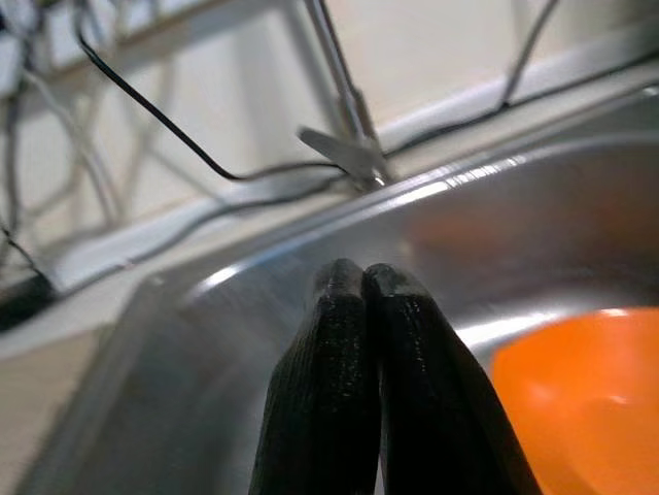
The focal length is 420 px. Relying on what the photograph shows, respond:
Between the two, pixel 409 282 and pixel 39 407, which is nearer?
pixel 409 282

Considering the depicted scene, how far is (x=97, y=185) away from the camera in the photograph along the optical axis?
0.43m

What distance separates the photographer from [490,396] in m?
0.06

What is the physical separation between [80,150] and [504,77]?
439 millimetres

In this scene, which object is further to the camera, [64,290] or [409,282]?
[64,290]

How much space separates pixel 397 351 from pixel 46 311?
1.669ft

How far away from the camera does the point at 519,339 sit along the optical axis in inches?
13.29

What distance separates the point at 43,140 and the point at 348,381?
45.4 cm

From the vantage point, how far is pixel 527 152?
0.35 m

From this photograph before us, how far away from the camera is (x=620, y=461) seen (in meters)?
0.29

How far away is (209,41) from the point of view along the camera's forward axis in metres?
0.38

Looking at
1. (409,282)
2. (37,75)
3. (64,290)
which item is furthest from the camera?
(64,290)

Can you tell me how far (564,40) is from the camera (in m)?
0.41

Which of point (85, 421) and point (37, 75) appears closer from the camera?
point (85, 421)

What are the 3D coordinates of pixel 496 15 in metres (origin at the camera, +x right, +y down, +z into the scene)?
(0.162, -0.224, 0.390)

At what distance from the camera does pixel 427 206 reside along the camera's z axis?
36.2 cm

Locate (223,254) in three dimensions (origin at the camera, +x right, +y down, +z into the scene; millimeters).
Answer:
(-104, 8, 399)

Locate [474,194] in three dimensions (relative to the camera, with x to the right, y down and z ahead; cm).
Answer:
(12.8, -4.6, 35.8)

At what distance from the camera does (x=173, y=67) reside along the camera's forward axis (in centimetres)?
38.5

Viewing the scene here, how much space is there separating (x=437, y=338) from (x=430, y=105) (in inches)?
16.01

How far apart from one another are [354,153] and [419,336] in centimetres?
29.7

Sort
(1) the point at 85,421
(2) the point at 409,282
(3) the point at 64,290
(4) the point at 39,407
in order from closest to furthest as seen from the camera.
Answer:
(2) the point at 409,282, (1) the point at 85,421, (4) the point at 39,407, (3) the point at 64,290

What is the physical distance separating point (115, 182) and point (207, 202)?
0.10m
